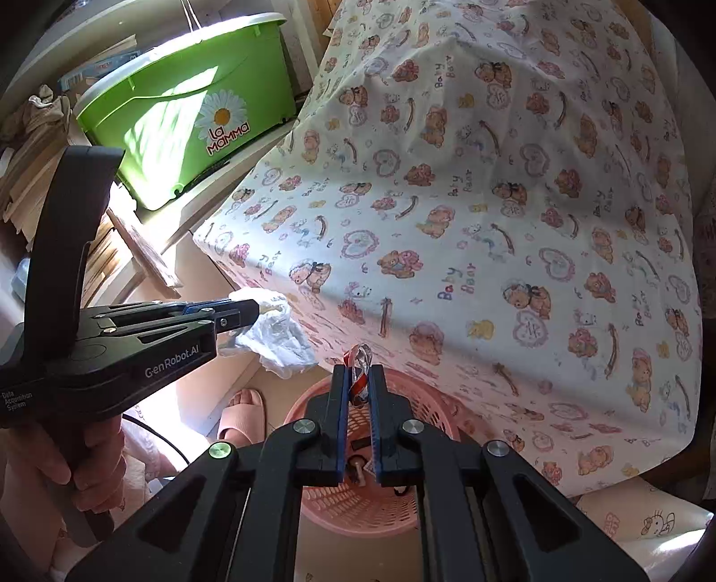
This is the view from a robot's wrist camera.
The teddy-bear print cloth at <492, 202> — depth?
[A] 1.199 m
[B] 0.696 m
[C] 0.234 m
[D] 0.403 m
C
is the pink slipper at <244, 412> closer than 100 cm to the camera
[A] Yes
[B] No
A
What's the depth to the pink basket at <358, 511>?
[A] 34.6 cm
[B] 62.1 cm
A
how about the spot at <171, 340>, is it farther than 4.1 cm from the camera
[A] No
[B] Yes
B
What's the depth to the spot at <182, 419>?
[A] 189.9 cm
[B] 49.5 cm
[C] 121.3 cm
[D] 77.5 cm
B
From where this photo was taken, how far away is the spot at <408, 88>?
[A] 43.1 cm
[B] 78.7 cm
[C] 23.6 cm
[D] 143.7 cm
C
